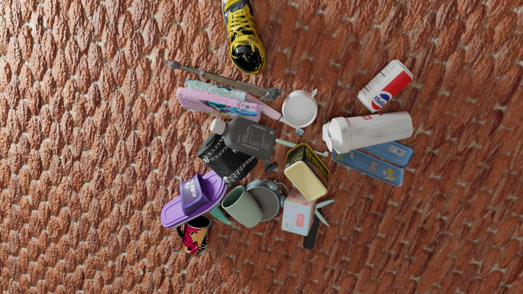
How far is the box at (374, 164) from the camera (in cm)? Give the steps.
Opposite edges: (333, 150), (403, 179)
True span across the view ≈ 20.9 cm
Span in pixels = √((403 - 333)² + (179 - 150)²) = 76 px
Focal length ≈ 370 px
Depth = focal length · true span / span in pixels = 370 · 20.9 / 76 = 101.7 cm
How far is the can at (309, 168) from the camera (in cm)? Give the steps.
Opposite edges: (288, 150), (326, 194)
True span across the view ≈ 15.9 cm
Span in pixels = √((326 - 288)² + (194 - 150)²) = 58 px
Depth = focal length · true span / span in pixels = 370 · 15.9 / 58 = 101.4 cm
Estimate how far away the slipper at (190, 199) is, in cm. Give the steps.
Opposite edges: (160, 221), (227, 185)
True span across the view ≈ 22.5 cm
Span in pixels = √((227 - 160)² + (221 - 185)²) = 76 px
Depth = focal length · true span / span in pixels = 370 · 22.5 / 76 = 109.5 cm
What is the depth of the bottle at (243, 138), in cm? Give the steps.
Opposite edges: (211, 123), (273, 146)
True span across the view ≈ 17.8 cm
Span in pixels = √((273 - 211)² + (146 - 123)²) = 66 px
Depth = focal length · true span / span in pixels = 370 · 17.8 / 66 = 99.8 cm
